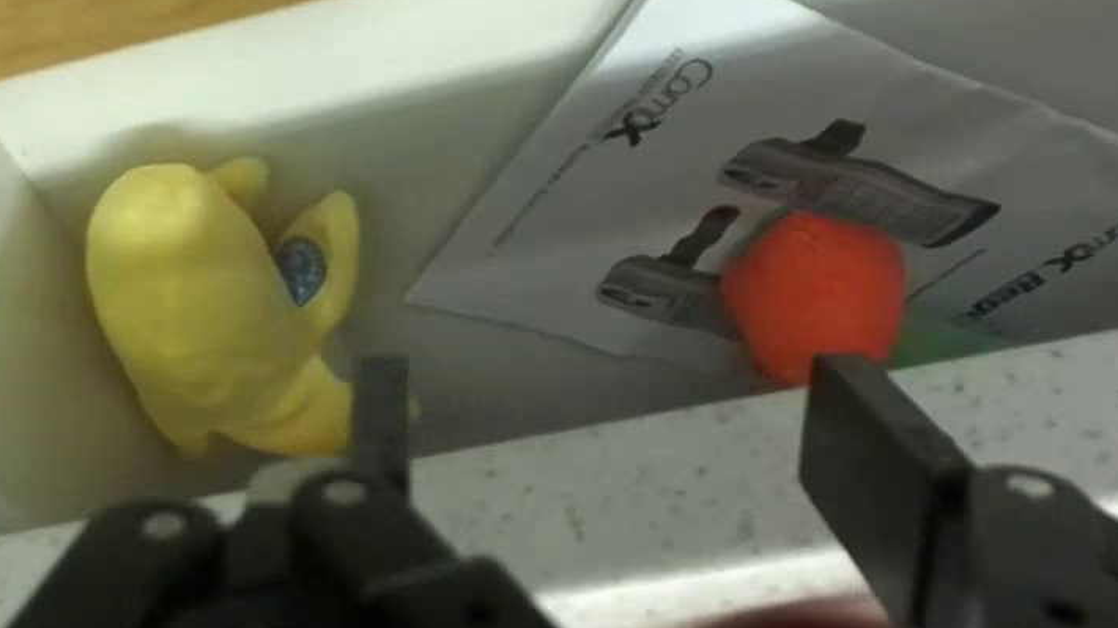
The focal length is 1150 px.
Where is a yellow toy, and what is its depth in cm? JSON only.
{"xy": [219, 302], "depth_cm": 28.7}
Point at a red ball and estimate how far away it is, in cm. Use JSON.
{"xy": [814, 282], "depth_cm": 33.3}
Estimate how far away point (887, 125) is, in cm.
32.2
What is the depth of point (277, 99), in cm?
31.2
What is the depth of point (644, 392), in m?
0.411
